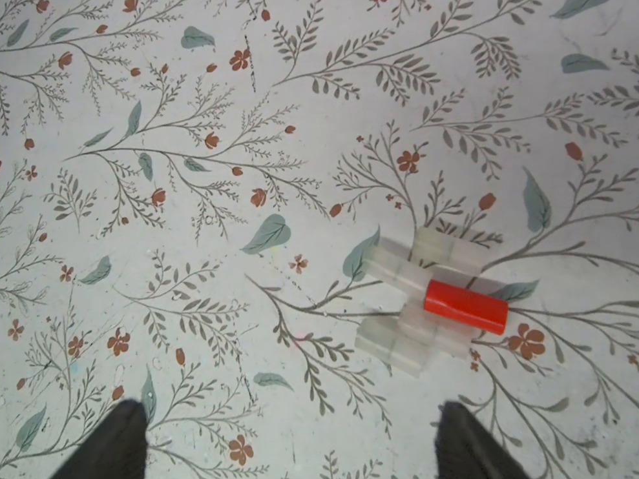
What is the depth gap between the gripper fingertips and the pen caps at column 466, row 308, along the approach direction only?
102 millimeters

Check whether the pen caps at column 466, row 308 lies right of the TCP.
Yes

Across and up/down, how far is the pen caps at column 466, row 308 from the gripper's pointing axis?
Right: 89 millimeters, down: 63 millimeters

